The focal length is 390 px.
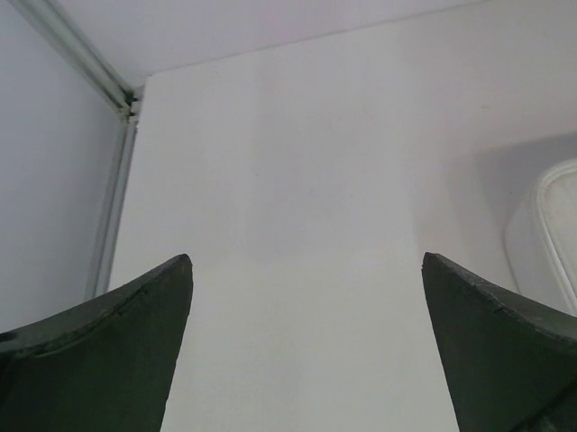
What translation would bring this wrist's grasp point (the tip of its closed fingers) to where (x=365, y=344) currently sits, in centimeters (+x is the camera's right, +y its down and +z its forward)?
(6.3, 9.8, 19.9)

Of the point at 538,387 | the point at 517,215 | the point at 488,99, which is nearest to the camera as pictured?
the point at 538,387

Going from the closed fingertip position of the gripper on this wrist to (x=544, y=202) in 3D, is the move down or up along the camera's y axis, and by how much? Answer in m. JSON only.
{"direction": "up", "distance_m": 0.029}

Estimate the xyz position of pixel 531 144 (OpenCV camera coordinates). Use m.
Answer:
(0.257, -0.076, 0.393)

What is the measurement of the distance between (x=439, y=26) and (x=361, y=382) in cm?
45.2

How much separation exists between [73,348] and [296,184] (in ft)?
1.239

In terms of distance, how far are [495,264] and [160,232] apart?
1.183 ft

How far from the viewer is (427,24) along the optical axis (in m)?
0.508

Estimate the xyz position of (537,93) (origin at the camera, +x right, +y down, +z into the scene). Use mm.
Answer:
(281, -139, 419)

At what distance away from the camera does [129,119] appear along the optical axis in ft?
1.979

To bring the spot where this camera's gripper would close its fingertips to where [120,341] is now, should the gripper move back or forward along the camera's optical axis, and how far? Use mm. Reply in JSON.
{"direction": "back", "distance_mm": 54}

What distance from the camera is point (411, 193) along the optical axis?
404 millimetres

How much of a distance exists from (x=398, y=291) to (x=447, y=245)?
67mm

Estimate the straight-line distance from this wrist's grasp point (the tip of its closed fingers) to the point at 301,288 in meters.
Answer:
0.245

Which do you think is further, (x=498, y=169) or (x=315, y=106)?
(x=315, y=106)

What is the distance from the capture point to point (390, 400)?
1.057ft

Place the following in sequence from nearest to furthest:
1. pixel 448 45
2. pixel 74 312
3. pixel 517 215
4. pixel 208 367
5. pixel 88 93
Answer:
pixel 74 312 → pixel 517 215 → pixel 208 367 → pixel 448 45 → pixel 88 93

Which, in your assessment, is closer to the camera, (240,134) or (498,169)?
(498,169)

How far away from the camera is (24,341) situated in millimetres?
73

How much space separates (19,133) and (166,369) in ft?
1.418

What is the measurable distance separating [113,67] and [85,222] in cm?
23.7

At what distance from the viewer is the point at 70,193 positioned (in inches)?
19.77

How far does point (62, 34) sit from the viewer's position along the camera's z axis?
0.514m

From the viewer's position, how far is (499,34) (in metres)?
0.471

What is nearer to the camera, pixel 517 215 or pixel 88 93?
pixel 517 215

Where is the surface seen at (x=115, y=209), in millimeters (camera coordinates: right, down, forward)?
(-226, -9, 525)

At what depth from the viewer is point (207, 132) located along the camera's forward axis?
0.518 metres
